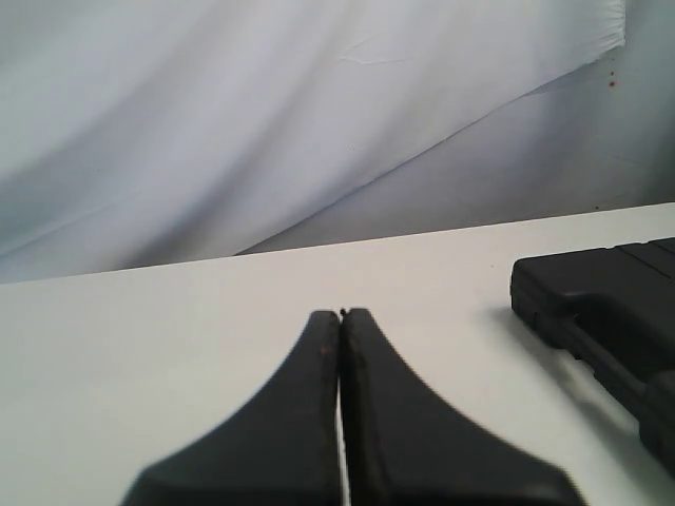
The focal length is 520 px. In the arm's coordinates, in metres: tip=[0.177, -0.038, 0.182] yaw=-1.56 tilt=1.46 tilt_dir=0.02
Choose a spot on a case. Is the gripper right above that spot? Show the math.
Case: pixel (601, 300)
Spot straight below the gripper: below the picture
Gap right in the picture ≈ 0.215 m
Gap up in the picture ≈ 0.277 m
Picture right, in the arm's axes = (cos(yaw), sin(yaw)) = (cos(-1.56), sin(-1.56)) = (0.011, -1.000)
Picture up, in the arm's axes = (-sin(yaw), cos(yaw)) = (1.000, 0.011)
Move = gap right × picture right + gap up × picture up = 0.215 × (0.011, -1.000) + 0.277 × (1.000, 0.011) = (0.279, -0.212) m
Target = tip + move = (0.177, -0.038) + (0.279, -0.212) = (0.456, -0.250) m
Length of the move = √(0.279² + (-0.212)²) = 0.350 m
Lined up (within 0.02 m)? 0.350 ≥ 0.02, so no
